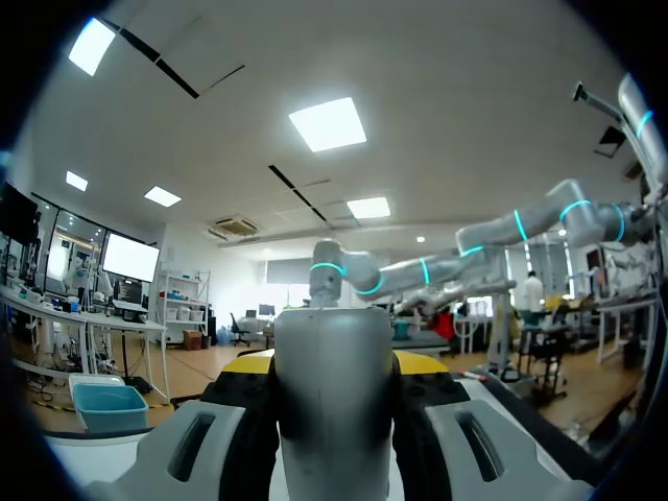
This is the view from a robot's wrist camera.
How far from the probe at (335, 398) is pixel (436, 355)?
161 cm or so.
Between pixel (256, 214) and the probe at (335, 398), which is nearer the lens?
The probe at (335, 398) is closer.
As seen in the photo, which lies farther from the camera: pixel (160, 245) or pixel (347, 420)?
Pixel (160, 245) is deeper.
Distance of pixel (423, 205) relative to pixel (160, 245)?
I'd say 528 cm.
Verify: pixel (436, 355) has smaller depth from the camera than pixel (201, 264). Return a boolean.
true
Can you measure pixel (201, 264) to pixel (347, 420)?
Straight line: 549 cm.
